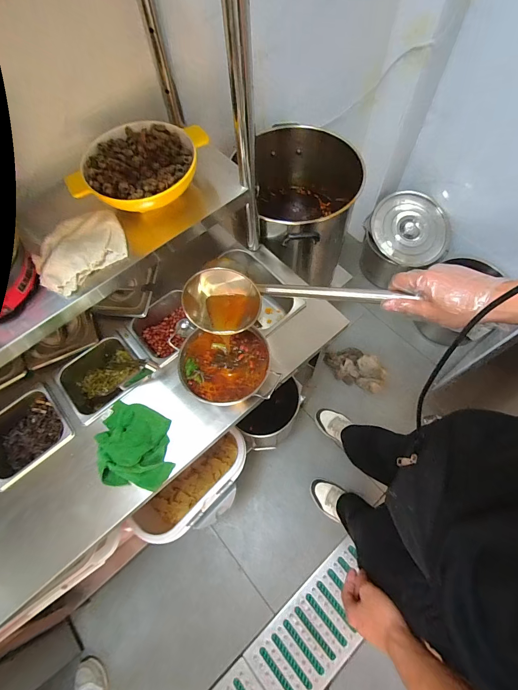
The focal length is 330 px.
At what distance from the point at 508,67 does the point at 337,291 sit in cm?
111.3

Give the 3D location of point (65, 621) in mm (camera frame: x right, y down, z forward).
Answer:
(-653, 931, 1113)

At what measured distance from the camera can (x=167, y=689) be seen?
1.09 m

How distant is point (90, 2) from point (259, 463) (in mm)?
1344

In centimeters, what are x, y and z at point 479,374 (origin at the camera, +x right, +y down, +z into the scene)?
(96.2, 13.0, 144.0)

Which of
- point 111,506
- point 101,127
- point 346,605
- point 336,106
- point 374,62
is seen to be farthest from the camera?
point 336,106

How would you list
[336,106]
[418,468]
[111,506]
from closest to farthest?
[418,468] < [111,506] < [336,106]

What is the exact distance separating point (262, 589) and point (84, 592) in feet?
2.00

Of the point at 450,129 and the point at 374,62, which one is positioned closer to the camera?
the point at 374,62

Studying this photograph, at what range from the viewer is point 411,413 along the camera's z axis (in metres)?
1.34

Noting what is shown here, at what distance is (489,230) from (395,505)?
4.259ft

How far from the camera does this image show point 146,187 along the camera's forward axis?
0.59 meters

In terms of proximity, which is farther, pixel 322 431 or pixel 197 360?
pixel 322 431

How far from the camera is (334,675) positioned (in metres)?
1.09

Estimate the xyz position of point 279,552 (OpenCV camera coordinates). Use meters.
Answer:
(0.075, 0.780, 1.239)

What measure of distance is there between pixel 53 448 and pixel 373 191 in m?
1.52

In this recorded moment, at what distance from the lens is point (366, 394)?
143.2 centimetres

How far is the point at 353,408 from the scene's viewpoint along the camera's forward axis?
1410 mm

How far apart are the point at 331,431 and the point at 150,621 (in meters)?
0.94

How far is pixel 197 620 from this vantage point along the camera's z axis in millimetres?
1168

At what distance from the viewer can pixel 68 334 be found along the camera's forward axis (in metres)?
0.77

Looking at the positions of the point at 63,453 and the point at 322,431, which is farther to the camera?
the point at 322,431

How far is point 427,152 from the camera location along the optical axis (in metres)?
1.34
